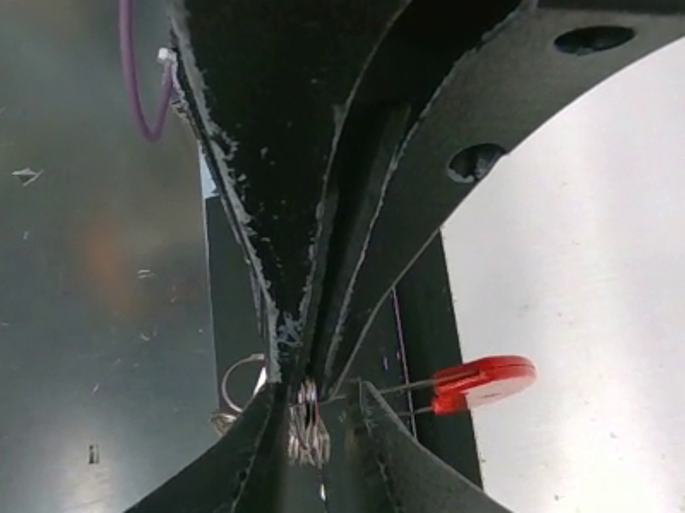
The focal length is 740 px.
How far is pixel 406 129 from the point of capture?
104 millimetres

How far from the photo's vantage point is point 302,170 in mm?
105

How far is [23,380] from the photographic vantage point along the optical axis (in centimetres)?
53.9

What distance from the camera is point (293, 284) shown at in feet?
0.423

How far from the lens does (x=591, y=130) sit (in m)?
0.490

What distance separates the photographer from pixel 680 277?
450 millimetres

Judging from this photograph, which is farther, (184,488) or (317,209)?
(317,209)

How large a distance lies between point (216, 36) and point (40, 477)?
515 millimetres

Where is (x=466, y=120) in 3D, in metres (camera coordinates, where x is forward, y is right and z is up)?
(0.101, 0.017, 0.018)

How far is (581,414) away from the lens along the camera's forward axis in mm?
441

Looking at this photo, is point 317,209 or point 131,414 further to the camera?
point 131,414

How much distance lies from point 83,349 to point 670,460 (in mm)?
398

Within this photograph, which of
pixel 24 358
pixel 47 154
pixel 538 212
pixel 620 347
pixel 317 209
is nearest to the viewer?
pixel 317 209

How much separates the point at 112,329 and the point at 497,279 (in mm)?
275

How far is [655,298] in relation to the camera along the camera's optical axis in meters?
0.450

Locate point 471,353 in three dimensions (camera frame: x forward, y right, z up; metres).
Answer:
(0.468, 0.082, -0.062)

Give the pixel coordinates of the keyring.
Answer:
(310, 424)

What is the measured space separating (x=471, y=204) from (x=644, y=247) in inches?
4.34
